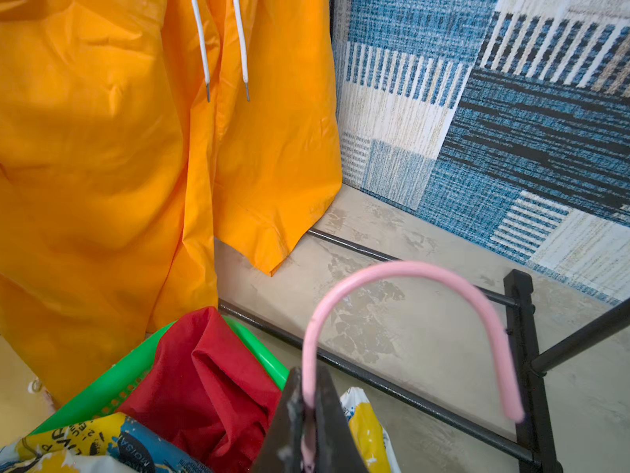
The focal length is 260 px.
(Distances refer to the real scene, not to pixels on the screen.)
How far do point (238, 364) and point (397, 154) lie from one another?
450 millimetres

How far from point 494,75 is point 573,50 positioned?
81mm

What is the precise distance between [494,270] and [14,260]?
605 mm

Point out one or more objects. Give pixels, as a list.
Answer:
- pink hanger (404, 269)

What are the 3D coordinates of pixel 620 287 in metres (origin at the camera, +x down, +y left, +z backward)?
(0.076, -0.483, -0.434)

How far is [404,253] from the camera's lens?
47.4 centimetres

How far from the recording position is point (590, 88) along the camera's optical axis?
1.121ft

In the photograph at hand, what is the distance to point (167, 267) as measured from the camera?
37.5cm

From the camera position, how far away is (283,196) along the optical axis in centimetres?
47.6

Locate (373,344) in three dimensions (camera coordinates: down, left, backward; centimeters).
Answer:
(13.7, -7.8, -36.5)

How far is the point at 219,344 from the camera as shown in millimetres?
254

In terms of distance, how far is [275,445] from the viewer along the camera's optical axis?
0.208ft

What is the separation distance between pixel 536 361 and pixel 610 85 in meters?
0.32

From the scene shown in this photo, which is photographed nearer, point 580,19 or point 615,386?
point 580,19

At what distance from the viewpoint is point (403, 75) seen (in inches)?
17.82

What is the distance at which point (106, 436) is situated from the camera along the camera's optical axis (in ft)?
0.65

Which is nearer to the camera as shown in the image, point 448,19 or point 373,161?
point 448,19

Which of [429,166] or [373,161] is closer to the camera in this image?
[429,166]
